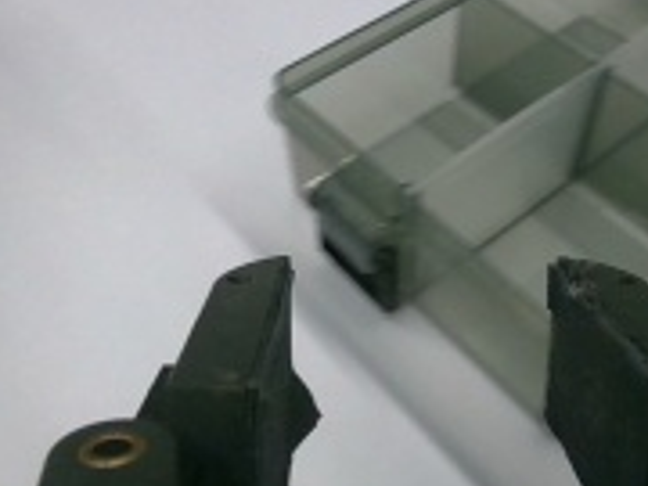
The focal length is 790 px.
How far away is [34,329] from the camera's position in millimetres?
199

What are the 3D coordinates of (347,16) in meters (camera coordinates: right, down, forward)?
(0.008, -0.077, 0.270)

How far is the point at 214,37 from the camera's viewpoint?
0.875ft

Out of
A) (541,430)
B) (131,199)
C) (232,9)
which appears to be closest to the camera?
(541,430)

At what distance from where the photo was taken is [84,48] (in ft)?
0.875

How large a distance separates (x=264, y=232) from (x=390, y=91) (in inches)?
2.06

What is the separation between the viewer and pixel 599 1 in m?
0.257

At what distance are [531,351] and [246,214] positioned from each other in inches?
3.69

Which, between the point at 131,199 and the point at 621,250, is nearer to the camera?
the point at 621,250

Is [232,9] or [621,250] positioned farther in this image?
[232,9]

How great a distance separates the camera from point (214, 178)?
0.746 feet

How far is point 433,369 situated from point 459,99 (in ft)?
0.305

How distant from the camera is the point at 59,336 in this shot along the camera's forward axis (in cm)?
19.7

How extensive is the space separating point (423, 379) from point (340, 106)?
0.075 meters

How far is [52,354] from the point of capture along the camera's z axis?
0.636 feet

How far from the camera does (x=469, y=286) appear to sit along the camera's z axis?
0.532ft

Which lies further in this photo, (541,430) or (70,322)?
(70,322)

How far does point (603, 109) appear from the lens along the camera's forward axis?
193 mm

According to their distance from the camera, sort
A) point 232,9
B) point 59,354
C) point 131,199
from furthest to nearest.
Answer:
point 232,9 > point 131,199 > point 59,354

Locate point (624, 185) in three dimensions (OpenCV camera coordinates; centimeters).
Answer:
(7.9, -1.5, 20.3)

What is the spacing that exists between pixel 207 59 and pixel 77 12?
0.056m

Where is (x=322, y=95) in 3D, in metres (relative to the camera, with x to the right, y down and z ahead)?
(0.000, -0.037, 0.200)

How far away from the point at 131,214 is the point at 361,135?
6.8 cm
